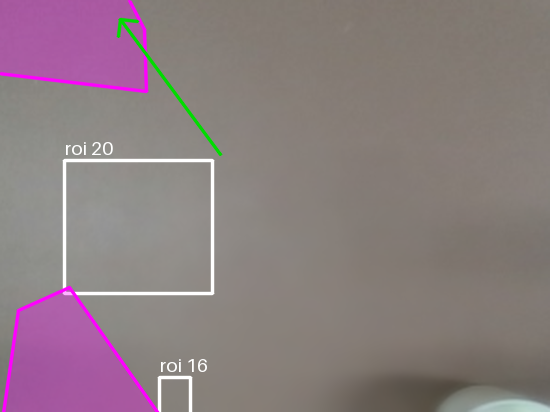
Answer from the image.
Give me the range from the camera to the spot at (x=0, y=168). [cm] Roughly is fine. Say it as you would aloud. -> forty-two centimetres
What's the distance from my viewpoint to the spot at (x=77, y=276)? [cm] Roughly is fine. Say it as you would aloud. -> forty-two centimetres
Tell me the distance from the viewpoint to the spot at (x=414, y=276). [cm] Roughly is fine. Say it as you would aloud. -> forty centimetres
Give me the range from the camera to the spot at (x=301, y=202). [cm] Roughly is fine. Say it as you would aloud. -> forty centimetres
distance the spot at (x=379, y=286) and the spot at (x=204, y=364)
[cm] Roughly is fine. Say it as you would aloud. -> eleven centimetres
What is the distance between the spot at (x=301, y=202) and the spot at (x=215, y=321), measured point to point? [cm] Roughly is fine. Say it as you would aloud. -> eight centimetres
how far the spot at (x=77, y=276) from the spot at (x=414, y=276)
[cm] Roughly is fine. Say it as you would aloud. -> nineteen centimetres
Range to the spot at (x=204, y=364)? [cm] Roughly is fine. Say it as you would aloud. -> forty-one centimetres
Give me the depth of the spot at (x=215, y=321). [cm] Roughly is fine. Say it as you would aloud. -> forty-one centimetres
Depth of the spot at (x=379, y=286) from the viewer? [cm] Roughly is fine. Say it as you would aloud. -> forty centimetres
